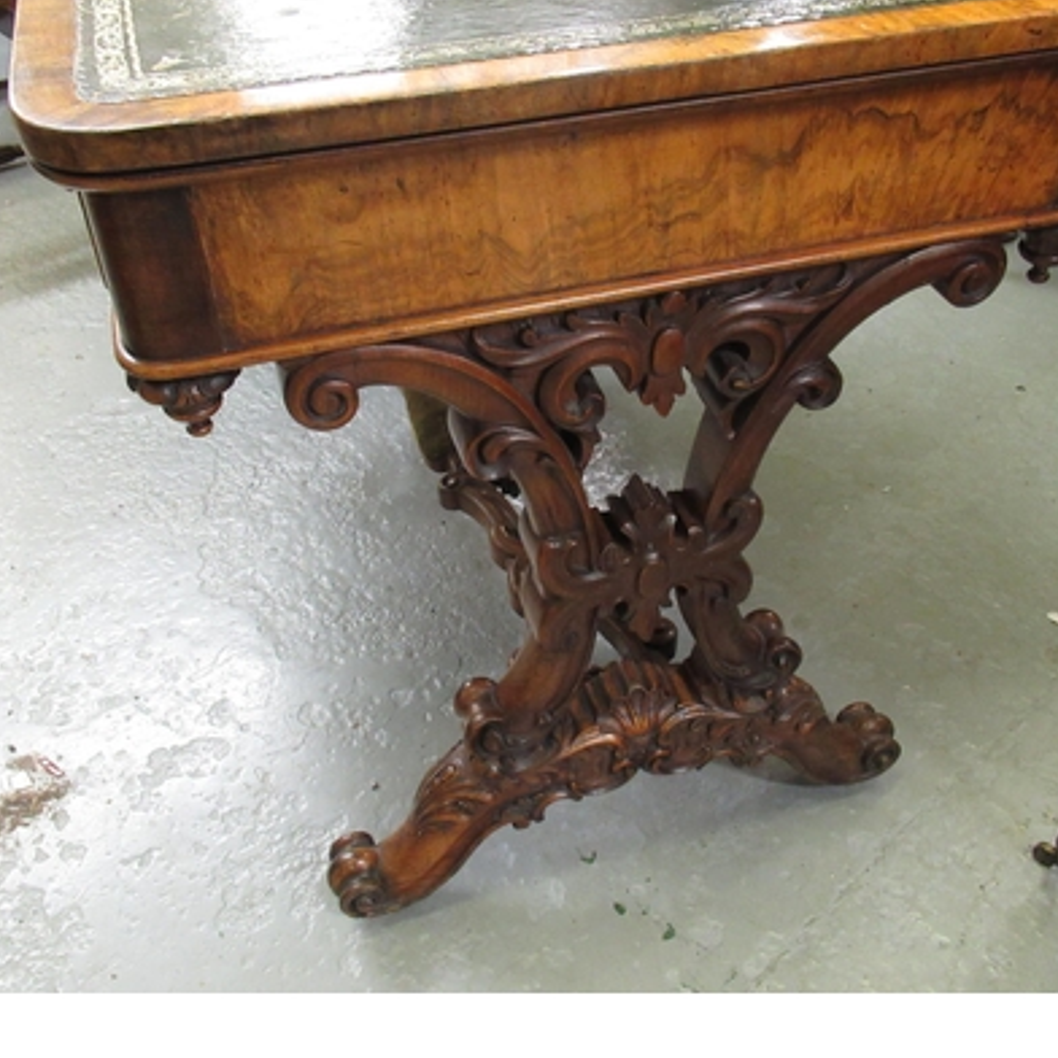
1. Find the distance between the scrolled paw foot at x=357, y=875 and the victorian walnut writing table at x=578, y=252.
About 0.5 metres, straight-line.
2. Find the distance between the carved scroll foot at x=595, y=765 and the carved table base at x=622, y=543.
About 0.2 metres, straight-line.
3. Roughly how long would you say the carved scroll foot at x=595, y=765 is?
0.4 metres.
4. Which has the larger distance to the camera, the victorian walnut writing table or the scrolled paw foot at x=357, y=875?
The scrolled paw foot is further away.
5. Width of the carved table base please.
About 0.5 metres, judging by the image.
